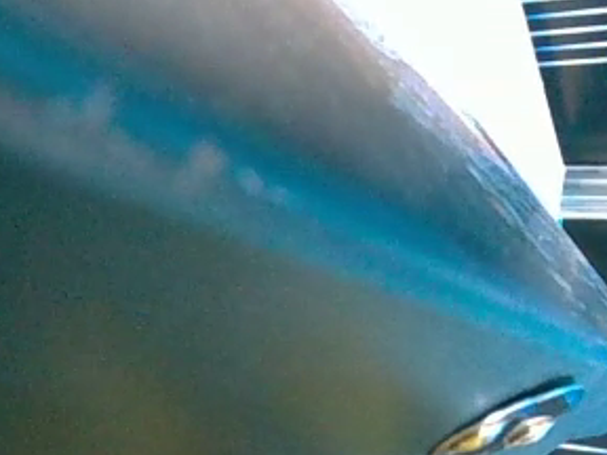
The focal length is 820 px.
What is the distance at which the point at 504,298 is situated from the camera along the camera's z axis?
0.222 feet

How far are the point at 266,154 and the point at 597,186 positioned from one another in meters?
0.80

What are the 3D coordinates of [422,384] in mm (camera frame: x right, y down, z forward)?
(10, 14, 69)

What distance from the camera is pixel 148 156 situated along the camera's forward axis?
40 mm

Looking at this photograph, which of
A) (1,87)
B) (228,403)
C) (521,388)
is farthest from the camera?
(521,388)

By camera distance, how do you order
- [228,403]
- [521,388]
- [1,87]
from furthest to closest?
1. [521,388]
2. [228,403]
3. [1,87]

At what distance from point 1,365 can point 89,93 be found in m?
0.01

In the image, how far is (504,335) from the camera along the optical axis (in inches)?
2.75

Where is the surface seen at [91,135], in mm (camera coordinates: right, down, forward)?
(-10, -4, 38)

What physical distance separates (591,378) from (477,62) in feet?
1.43

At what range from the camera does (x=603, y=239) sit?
0.79 m

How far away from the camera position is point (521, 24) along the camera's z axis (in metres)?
0.61

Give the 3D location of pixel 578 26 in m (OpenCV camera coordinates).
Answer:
(0.213, -0.154, 0.639)

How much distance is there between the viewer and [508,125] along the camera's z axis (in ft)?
1.91

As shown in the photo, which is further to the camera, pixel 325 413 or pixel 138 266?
pixel 325 413

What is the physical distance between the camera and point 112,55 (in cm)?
4.0

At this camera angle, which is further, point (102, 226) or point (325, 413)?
point (325, 413)

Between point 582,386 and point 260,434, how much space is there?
5.0 cm

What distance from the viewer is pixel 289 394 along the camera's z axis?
5.9cm

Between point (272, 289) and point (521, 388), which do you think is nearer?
point (272, 289)

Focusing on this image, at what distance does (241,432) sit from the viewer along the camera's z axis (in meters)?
0.06
